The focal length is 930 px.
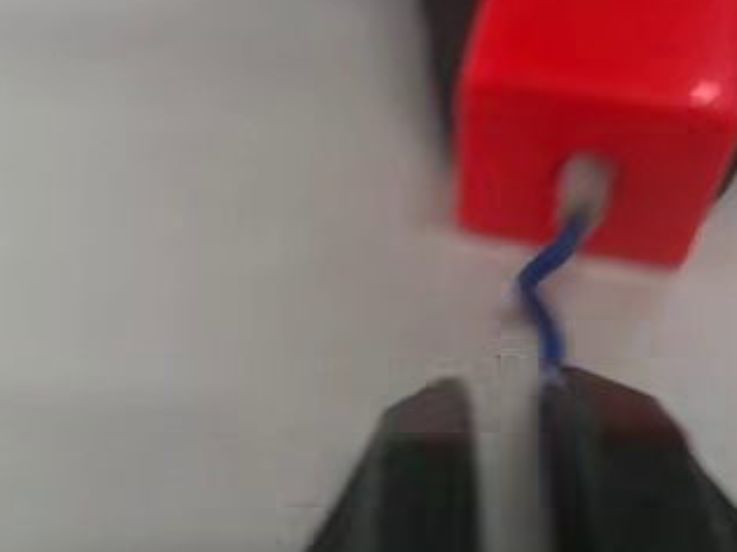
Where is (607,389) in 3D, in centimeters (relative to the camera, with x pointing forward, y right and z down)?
(9.2, 2.4, 1.1)

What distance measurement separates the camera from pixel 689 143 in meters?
0.098

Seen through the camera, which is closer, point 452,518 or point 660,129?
point 452,518

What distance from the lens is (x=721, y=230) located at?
119mm

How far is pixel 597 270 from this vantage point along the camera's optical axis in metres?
0.118

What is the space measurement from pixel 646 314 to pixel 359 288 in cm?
3.7

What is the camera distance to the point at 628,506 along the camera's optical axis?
69 millimetres

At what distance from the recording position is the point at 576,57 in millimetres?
99

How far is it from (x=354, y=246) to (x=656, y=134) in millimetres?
42

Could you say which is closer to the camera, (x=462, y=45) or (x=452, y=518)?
(x=452, y=518)

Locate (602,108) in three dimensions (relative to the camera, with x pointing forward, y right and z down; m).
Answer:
(0.098, 0.025, -0.018)

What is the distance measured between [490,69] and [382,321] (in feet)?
0.112

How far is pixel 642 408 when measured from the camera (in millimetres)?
87

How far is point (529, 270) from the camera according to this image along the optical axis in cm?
11.4

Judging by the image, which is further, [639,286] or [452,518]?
[639,286]

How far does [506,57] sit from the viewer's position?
0.100 metres

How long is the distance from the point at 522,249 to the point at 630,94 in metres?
0.029

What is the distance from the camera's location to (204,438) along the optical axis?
10.6 centimetres

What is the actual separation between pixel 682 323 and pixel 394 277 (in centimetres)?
3.7

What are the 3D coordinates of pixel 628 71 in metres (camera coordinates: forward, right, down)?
(0.098, 0.028, -0.022)

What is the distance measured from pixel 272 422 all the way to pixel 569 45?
54 millimetres
